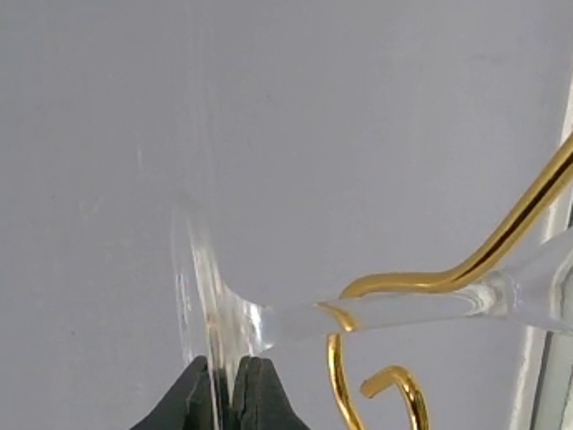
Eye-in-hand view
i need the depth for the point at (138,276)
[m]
0.327 metres
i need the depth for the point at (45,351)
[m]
0.315 metres
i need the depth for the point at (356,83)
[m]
0.352 metres
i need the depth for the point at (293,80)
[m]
0.336 metres
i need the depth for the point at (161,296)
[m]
0.335 metres
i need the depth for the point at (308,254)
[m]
0.368 metres
